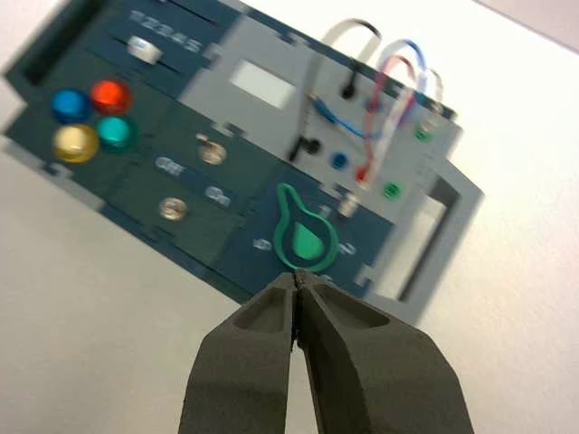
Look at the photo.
Give the depth of the box at pixel (191, 208) relative to the camera. -> 0.294 m.
Who's farther from the camera here, point (129, 47) or point (495, 217)? -> Point (495, 217).
I need the depth offset of point (569, 217) relative to point (235, 259), please. -> 0.100 m.
what depth is point (79, 144) at -> 0.296 m.
Tell me how far into the scene point (66, 90) sits, measured from the camera. -> 0.307 m.
